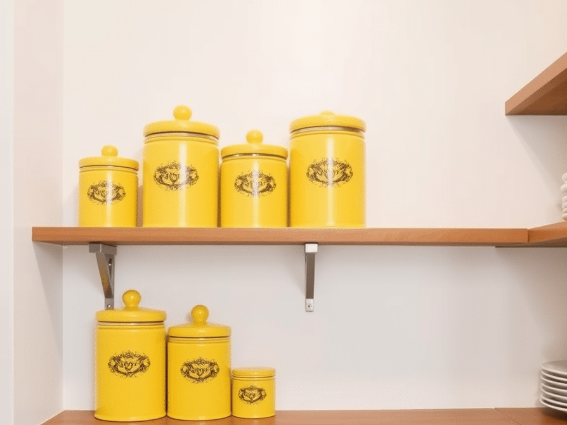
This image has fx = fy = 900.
Prompt: Does the yellow ceramic canister at (130, 362) stretch wider than 0.68 feet?
Response: no

Prompt: Give an estimate of the distance between the canister lid at (181, 125) and the upper wooden shelf at (281, 235).
Response: The distance from the canister lid at (181, 125) to the upper wooden shelf at (281, 235) is 1 foot.

Prompt: Estimate depth: the yellow ceramic canister at (130, 362).
Response: Relative to the camera, the yellow ceramic canister at (130, 362) sits at a depth of 6 feet.

Prompt: Looking at this picture, how long is the upper wooden shelf at (281, 235)?
Response: End to end, the upper wooden shelf at (281, 235) spans about 3 feet.

Prompt: Estimate the distance from the camera to the upper wooden shelf at (281, 235).
Response: The picture puts the upper wooden shelf at (281, 235) at a depth of 6 feet.

